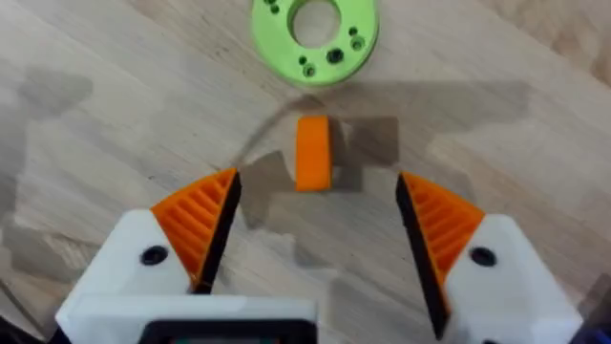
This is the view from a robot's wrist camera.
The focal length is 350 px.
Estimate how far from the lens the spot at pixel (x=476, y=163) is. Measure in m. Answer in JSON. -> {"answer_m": 0.268}
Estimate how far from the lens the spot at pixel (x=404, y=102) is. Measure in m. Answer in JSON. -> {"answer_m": 0.265}
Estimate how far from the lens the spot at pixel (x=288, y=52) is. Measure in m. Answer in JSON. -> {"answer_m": 0.246}
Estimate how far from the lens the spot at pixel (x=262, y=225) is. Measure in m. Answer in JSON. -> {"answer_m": 0.290}
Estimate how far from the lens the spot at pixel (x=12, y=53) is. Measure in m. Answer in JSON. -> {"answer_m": 0.280}
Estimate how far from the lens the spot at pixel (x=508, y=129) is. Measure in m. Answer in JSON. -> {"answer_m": 0.262}
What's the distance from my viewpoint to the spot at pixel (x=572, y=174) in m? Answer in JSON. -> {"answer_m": 0.264}
